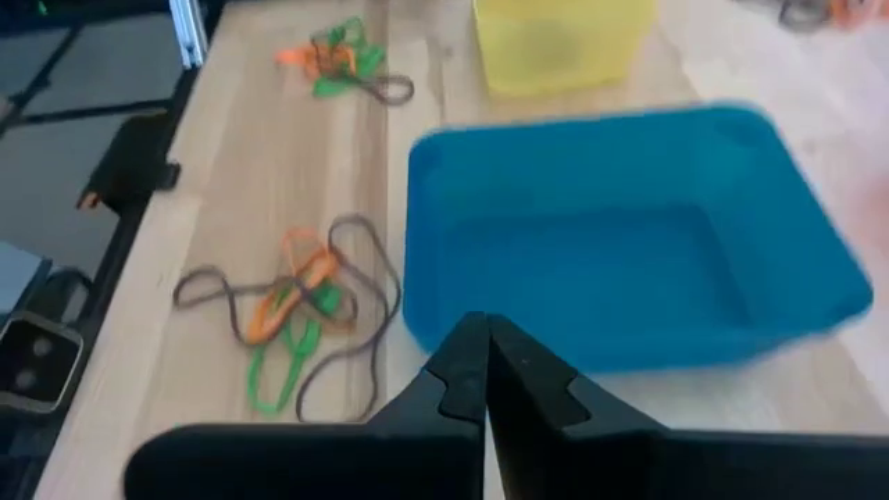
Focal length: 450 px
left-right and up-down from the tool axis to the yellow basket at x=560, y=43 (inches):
2.8 right, then 3.2 up
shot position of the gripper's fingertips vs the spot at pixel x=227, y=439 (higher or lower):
higher
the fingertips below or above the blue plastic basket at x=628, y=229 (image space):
below
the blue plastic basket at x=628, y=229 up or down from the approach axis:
down
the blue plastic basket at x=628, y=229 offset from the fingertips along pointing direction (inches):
6.7
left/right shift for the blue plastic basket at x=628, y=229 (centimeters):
10.1 right
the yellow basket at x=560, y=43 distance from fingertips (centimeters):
27.8
